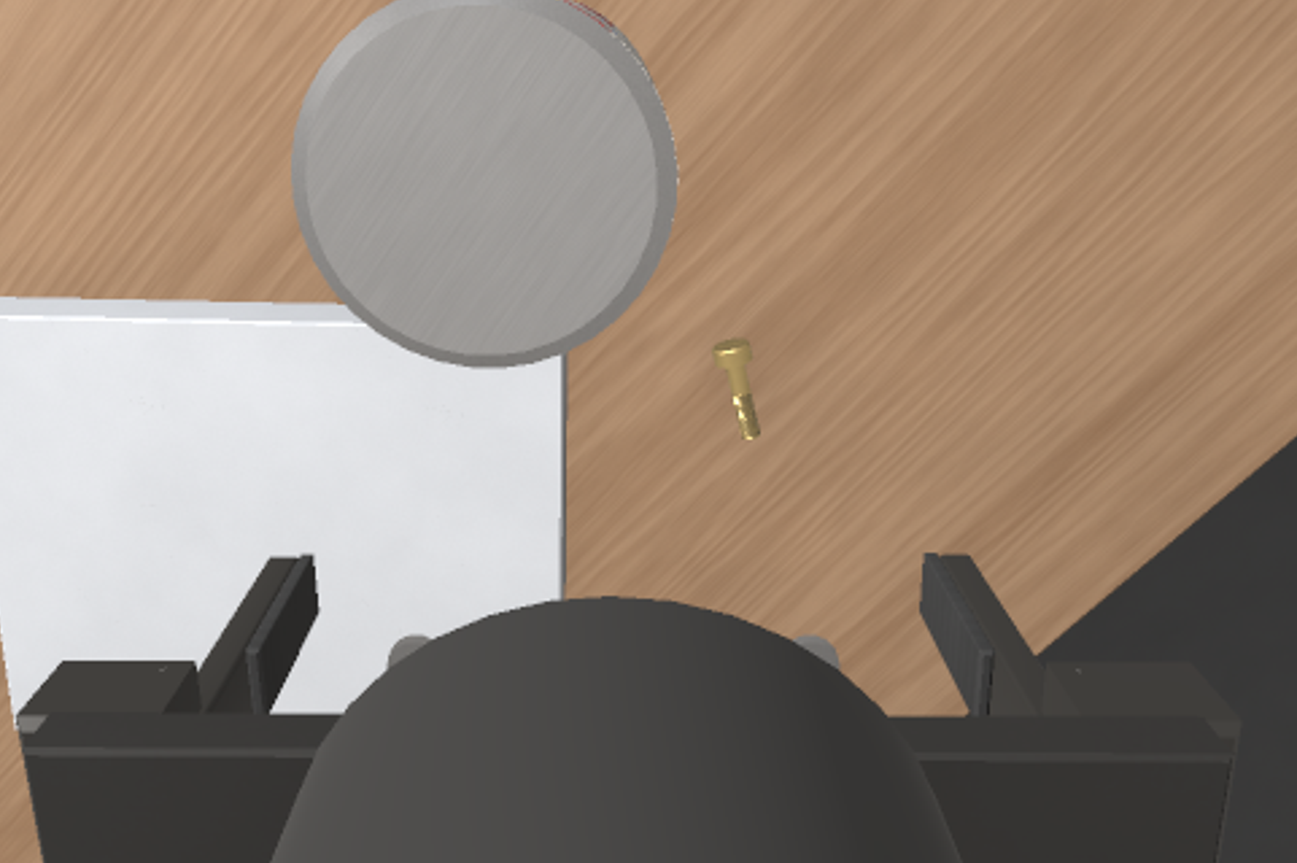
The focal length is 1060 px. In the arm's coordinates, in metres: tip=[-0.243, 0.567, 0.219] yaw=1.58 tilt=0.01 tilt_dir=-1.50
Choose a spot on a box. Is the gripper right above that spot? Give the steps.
Box: pixel (241, 467)
Spot straight below the gripper: (619, 273)
Gap right in the picture ≈ -0.112 m
Gap up in the picture ≈ -0.052 m
Picture right, in the arm's axes = (cos(yaw), sin(yaw)) = (cos(1.58), sin(1.58)) = (-0.009, 1.000)
Picture up, in the arm's axes = (-sin(yaw), cos(yaw)) = (-1.000, -0.009)
Move = gap right × picture right + gap up × picture up = -0.112 × (-0.009, 1.000) + (-0.052) × (-1.000, -0.009) = (0.053, -0.112) m
Goal = tip + move = (-0.243, 0.567) + (0.053, -0.112) = (-0.190, 0.455) m
Length of the move = √(0.053² + (-0.112)²) = 0.124 m
Lined up (within 0.02 m)? 0.124 ≥ 0.02, so no
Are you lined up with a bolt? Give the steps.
Bolt: pixel (737, 381)
Spot straight below the gripper: (619, 273)
Gap right in the picture ≈ 0.034 m
Gap up in the picture ≈ -0.030 m
Picture right, in the arm's axes = (cos(yaw), sin(yaw)) = (cos(1.58), sin(1.58)) = (-0.009, 1.000)
Picture up, in the arm's axes = (-sin(yaw), cos(yaw)) = (-1.000, -0.009)
Move = gap right × picture right + gap up × picture up = 0.034 × (-0.009, 1.000) + (-0.030) × (-1.000, -0.009) = (0.030, 0.034) m
Goal = tip + move = (-0.243, 0.567) + (0.030, 0.034) = (-0.213, 0.601) m
Length of the move = √(0.030² + 0.034²) = 0.045 m
Lined up (within 0.02 m)? 0.045 ≥ 0.02, so no
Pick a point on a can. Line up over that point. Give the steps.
Can: pixel (484, 173)
Spot straight below the gripper: (619, 273)
Gap right in the picture ≈ -0.025 m
Gap up in the picture ≈ 0.047 m
Picture right, in the arm's axes = (cos(yaw), sin(yaw)) = (cos(1.58), sin(1.58)) = (-0.009, 1.000)
Picture up, in the arm's axes = (-sin(yaw), cos(yaw)) = (-1.000, -0.009)
Move = gap right × picture right + gap up × picture up = -0.025 × (-0.009, 1.000) + 0.047 × (-1.000, -0.009) = (-0.047, -0.025) m
Goal = tip + move = (-0.243, 0.567) + (-0.047, -0.025) = (-0.290, 0.542) m
Length of the move = √((-0.047)² + (-0.025)²) = 0.053 m
Lined up before the move (within 0.02 m)? 0.053 ≥ 0.02, so no
